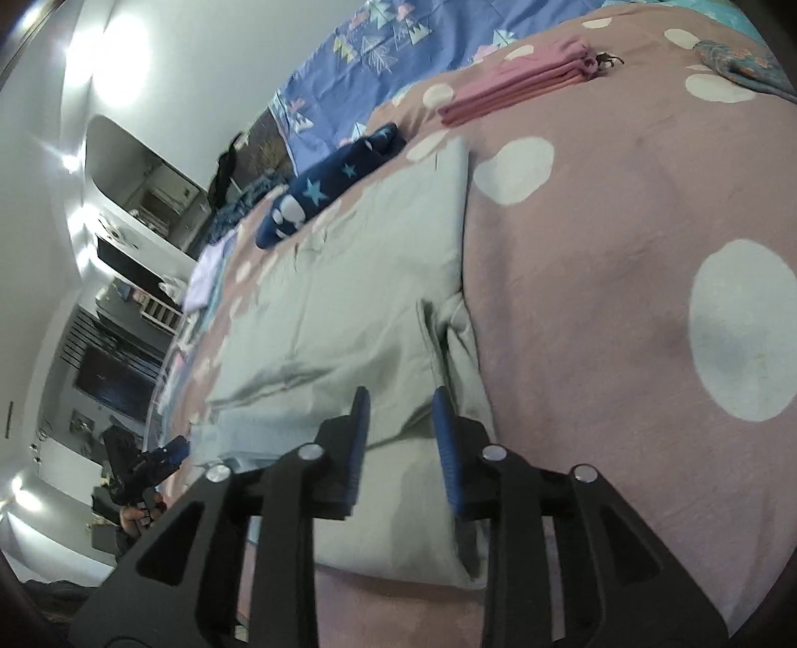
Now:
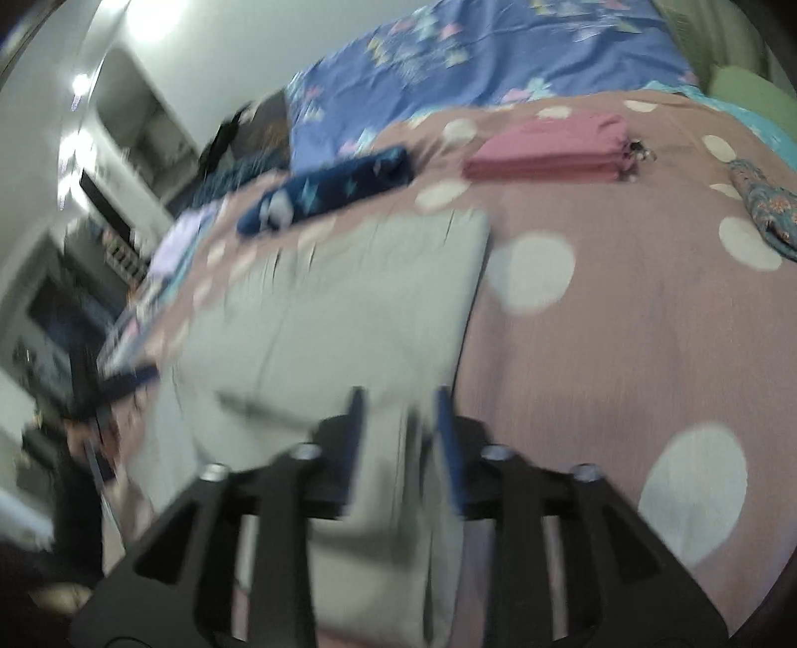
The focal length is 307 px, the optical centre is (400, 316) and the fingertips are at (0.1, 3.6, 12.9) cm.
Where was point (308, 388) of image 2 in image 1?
[334, 338]
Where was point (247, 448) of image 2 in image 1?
[285, 413]
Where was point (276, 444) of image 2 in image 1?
[311, 399]
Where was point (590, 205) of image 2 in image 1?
[560, 104]
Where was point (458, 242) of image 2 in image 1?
[445, 169]
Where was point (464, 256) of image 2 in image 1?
[451, 178]
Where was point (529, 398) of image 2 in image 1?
[535, 266]
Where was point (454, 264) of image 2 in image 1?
[444, 187]
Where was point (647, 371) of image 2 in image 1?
[647, 210]
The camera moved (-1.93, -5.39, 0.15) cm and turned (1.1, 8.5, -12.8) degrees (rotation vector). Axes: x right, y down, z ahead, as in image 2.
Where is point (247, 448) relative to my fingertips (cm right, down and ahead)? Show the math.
Same point in image 1: (285, 413)
Lens distortion: too large to triangulate
Depth by eye: about 23.9 cm
Right of the camera: about -14.1 cm
Down from the camera: about 12.2 cm
From the fingertips = (right, down, depth) - fingertips = (-14.1, 12.2, 23.9) - (0.1, 3.6, 12.9) = (-14.2, 8.6, 11.0) cm
Between the fingers? no
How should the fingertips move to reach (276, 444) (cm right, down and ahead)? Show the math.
Same point in image 1: (311, 399)
Lens distortion: too large to triangulate
Depth by eye: about 23.0 cm
Right of the camera: about -10.5 cm
Down from the camera: about 11.0 cm
From the fingertips = (right, down, depth) - fingertips = (-10.5, 11.0, 23.0) - (0.1, 3.6, 12.9) = (-10.6, 7.4, 10.1) cm
Between the fingers? no
